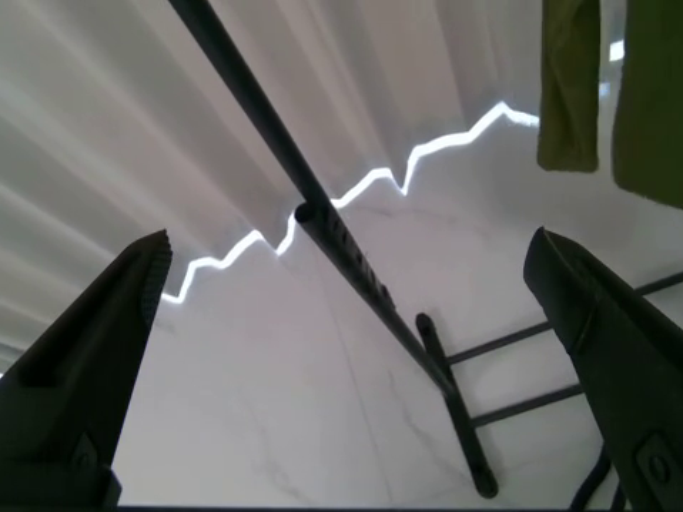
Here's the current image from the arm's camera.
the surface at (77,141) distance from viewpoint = 39.0 inches
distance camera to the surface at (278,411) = 45.3 inches
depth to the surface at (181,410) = 49.1 inches
